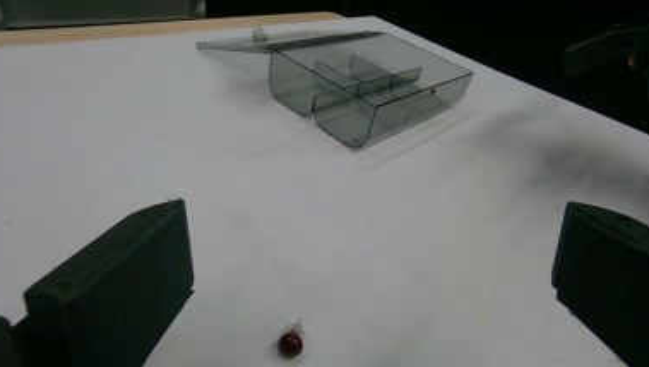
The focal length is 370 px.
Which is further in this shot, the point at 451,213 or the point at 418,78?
the point at 418,78

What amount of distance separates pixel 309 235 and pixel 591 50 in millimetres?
292

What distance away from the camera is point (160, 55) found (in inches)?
15.33

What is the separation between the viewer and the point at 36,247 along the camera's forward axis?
195mm

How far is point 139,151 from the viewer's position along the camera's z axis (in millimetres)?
267

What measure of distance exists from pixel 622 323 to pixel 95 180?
265 mm

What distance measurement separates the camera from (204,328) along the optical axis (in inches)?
6.94

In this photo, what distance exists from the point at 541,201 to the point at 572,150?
5.34 inches

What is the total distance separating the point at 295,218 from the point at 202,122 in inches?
4.98

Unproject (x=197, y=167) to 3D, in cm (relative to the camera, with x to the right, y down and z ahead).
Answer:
(-8.9, -1.1, 26.5)

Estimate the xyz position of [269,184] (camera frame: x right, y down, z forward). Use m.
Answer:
(-0.038, 0.001, 0.264)

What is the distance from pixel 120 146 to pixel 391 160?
206 millimetres

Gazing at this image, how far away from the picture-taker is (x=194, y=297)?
18.8 centimetres

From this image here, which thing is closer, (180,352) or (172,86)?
(180,352)

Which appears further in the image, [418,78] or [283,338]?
[418,78]

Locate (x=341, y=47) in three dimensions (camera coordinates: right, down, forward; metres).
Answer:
(0.019, -0.152, 0.416)

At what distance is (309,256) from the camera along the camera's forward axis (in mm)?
220

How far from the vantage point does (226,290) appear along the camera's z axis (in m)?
0.193

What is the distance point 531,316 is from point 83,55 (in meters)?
0.430

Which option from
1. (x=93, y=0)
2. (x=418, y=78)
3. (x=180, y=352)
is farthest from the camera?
(x=93, y=0)

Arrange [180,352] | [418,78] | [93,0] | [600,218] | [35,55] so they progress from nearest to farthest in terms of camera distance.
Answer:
[600,218] → [180,352] → [35,55] → [418,78] → [93,0]

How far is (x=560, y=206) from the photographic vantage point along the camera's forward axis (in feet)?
1.012

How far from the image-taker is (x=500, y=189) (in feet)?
1.024
